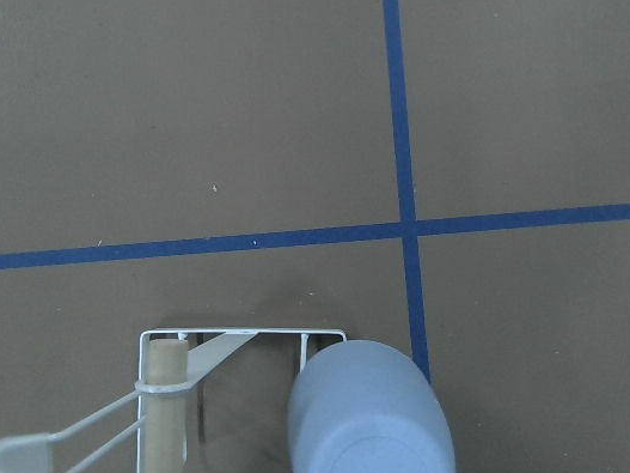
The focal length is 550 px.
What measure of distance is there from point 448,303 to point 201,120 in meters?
0.20

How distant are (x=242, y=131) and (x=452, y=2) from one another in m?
0.16

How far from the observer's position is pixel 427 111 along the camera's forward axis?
36.7 cm

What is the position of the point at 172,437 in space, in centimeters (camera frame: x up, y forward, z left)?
(-6.9, 19.1, 4.9)

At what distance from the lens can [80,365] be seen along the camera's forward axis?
36.9 cm

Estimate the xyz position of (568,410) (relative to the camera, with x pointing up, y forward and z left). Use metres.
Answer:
(-0.110, 0.351, -0.160)

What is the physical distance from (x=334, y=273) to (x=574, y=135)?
179 mm

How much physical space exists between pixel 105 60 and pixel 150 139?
64mm

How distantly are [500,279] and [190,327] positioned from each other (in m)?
0.20

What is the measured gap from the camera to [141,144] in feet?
1.23

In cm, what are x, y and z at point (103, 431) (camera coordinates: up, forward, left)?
(-12.9, 36.5, 14.0)

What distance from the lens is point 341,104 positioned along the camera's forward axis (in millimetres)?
370

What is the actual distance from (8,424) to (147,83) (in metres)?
0.25

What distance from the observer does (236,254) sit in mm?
368

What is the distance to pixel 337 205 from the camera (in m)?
0.37

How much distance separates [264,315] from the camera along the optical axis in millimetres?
365

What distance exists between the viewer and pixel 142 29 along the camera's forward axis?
38.1 centimetres

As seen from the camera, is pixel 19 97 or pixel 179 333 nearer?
pixel 179 333

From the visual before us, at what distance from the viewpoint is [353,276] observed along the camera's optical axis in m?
0.36
